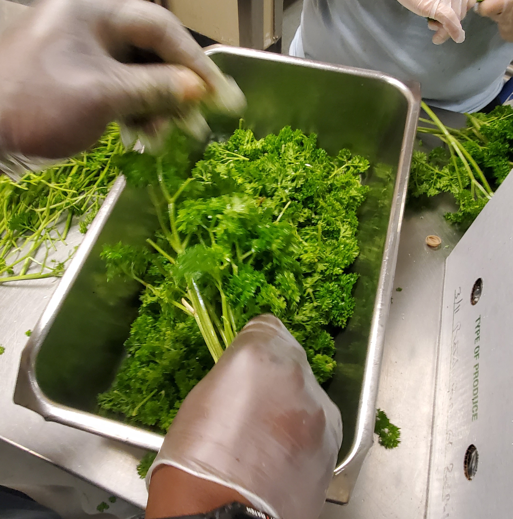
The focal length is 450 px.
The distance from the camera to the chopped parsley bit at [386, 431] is 44.8 cm.
